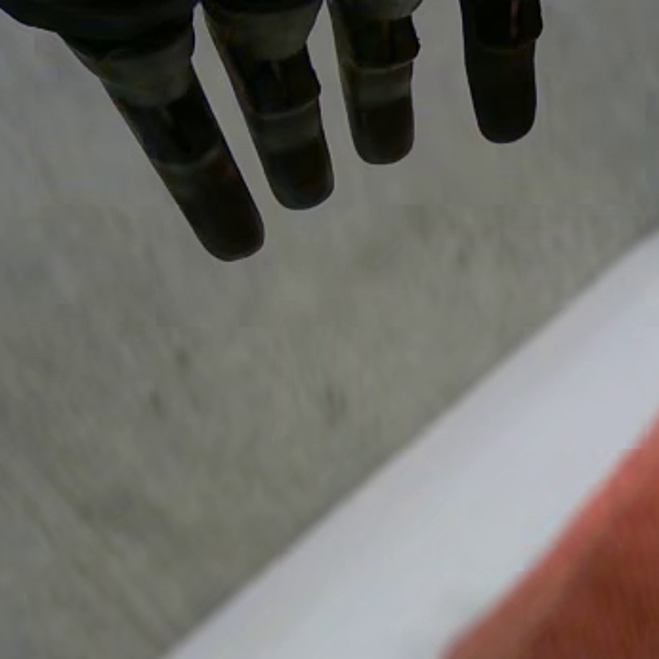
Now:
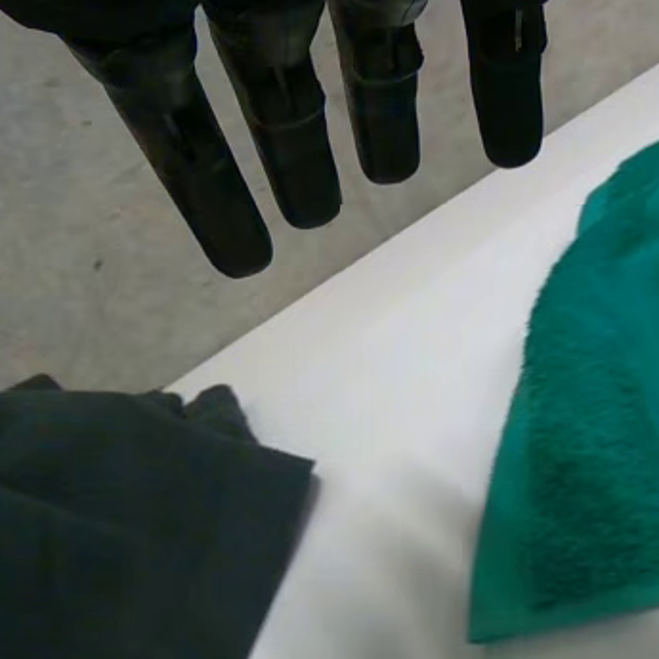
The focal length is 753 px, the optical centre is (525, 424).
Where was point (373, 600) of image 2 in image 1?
out of view
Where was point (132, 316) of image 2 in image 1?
out of view
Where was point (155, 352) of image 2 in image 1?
out of view
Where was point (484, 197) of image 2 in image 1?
[271, 590]
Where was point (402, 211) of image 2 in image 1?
[185, 615]
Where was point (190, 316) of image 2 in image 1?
out of view
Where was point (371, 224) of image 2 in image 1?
[145, 641]
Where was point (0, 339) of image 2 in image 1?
out of view
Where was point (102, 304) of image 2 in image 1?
out of view
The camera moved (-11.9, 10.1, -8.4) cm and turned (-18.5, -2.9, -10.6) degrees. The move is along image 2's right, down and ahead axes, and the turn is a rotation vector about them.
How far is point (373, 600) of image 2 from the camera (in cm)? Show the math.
Match in image 1: out of view, so can't triangulate
Estimated depth: about 24.1 cm
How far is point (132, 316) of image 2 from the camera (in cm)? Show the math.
Match in image 1: out of view, so can't triangulate
Estimated depth: about 56.2 cm
